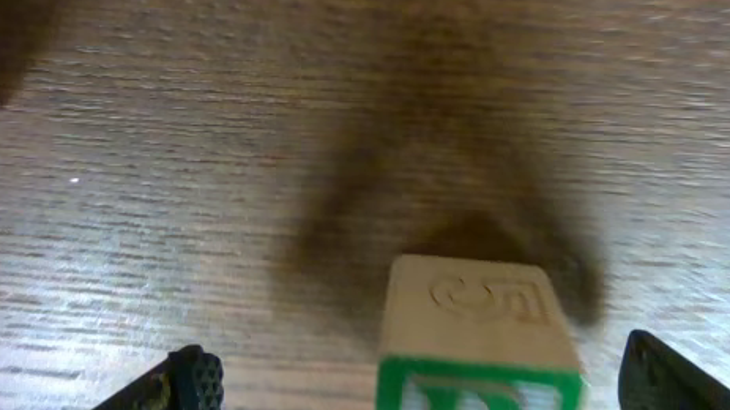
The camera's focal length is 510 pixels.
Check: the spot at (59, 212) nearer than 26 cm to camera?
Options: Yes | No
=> Yes
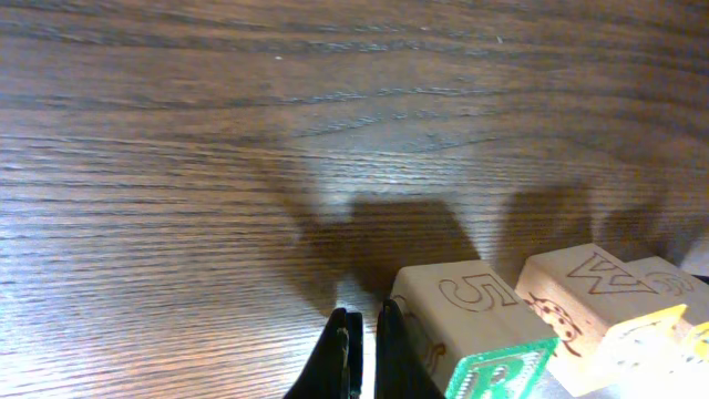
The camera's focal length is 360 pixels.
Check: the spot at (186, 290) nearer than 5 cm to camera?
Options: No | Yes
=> No
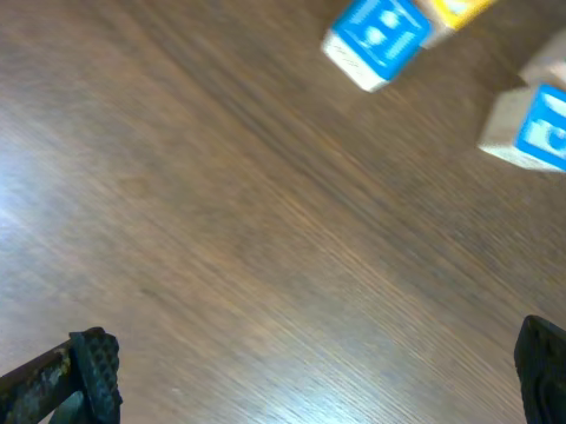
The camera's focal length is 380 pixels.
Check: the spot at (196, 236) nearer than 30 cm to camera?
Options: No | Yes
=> Yes
